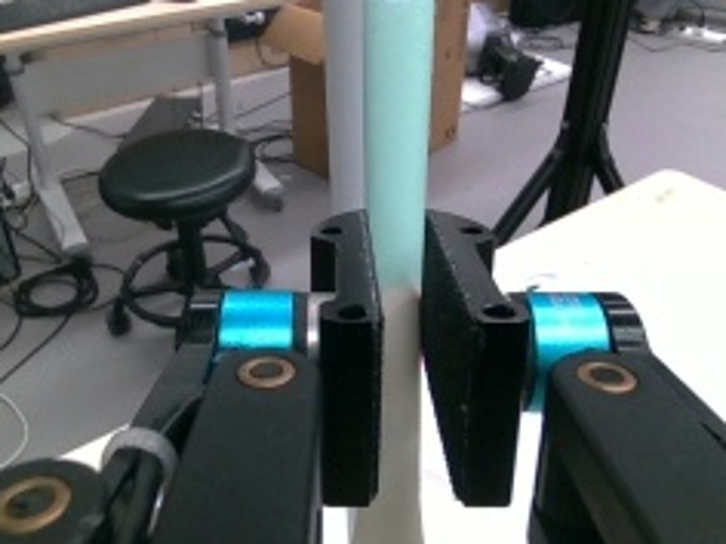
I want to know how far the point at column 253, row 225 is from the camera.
194 centimeters
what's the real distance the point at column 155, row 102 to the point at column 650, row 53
233 centimeters
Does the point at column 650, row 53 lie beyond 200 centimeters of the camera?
yes
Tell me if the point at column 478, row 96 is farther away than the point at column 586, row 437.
yes
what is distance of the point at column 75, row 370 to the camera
148 centimeters
